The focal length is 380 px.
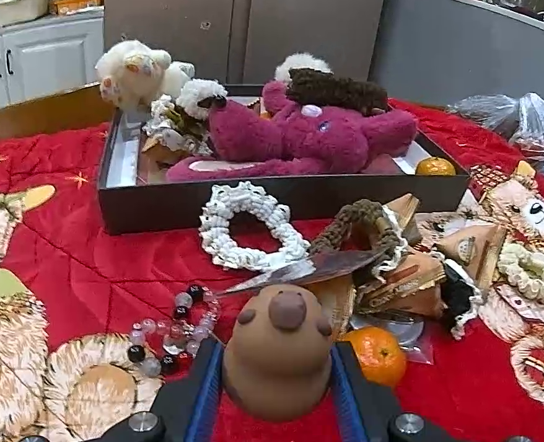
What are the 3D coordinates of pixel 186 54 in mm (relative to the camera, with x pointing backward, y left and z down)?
(-1077, 261, -517)

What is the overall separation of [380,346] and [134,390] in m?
0.124

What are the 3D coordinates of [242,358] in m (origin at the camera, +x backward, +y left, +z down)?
(-0.102, 0.008, 0.038)

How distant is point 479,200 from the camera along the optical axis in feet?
1.176

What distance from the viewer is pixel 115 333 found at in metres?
0.193

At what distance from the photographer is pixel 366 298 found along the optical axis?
0.715ft

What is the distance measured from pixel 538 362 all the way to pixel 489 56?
0.926 meters

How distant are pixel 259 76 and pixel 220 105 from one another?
3.302ft

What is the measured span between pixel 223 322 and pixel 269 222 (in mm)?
82

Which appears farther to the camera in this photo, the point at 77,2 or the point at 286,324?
the point at 77,2

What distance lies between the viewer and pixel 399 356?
0.561 ft

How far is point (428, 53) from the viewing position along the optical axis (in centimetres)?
105.2

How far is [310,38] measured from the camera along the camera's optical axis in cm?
115.0

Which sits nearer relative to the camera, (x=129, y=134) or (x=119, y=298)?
(x=119, y=298)

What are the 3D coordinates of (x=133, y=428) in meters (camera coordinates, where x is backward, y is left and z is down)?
(-0.071, 0.031, 0.045)

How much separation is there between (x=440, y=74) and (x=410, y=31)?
20.7 cm

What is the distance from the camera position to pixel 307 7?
1079mm

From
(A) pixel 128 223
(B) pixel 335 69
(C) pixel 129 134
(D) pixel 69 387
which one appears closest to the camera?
(D) pixel 69 387

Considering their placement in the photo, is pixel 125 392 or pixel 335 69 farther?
pixel 335 69

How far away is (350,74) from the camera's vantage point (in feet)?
4.158

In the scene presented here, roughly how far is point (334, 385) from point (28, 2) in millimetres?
1751

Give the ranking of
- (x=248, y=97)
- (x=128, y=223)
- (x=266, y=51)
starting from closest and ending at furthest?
(x=128, y=223), (x=248, y=97), (x=266, y=51)

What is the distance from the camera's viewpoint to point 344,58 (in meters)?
1.223
